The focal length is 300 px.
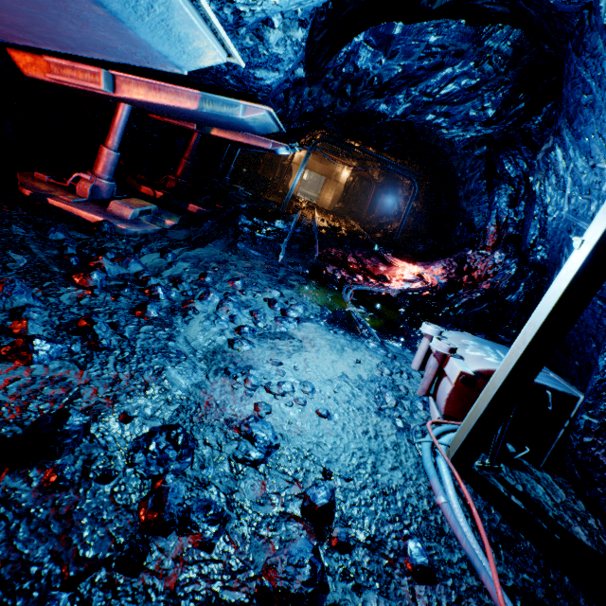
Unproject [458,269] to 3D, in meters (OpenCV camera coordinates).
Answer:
(4.35, -0.94, 8.45)

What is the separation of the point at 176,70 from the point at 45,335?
6.62 feet

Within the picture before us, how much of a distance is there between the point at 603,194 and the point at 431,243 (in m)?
9.81

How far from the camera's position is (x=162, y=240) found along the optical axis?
15.4 feet

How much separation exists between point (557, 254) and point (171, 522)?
198 inches

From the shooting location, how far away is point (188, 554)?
138cm

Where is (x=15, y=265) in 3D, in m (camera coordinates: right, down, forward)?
(-2.43, -0.32, 2.57)

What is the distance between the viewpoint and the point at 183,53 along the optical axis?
1831 millimetres

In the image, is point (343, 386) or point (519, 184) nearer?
point (343, 386)

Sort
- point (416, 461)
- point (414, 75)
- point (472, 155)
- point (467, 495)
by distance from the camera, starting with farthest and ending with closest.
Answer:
point (472, 155), point (414, 75), point (416, 461), point (467, 495)

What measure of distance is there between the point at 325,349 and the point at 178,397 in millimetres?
1846

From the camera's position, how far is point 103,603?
3.76 feet

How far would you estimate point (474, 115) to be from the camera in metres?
4.96

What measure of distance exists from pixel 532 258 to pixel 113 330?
732 cm

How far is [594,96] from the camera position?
2.97 m

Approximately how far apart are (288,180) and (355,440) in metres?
24.4

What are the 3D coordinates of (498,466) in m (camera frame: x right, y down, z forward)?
(1.73, 1.44, 2.68)

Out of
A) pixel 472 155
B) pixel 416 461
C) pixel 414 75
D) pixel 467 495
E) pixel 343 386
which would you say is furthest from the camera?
pixel 472 155

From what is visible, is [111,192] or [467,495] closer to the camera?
[467,495]

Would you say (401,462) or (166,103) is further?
(166,103)

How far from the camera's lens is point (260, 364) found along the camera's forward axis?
2.88 metres

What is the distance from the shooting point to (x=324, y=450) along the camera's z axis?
2201mm

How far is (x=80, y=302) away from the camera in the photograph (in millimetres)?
2541
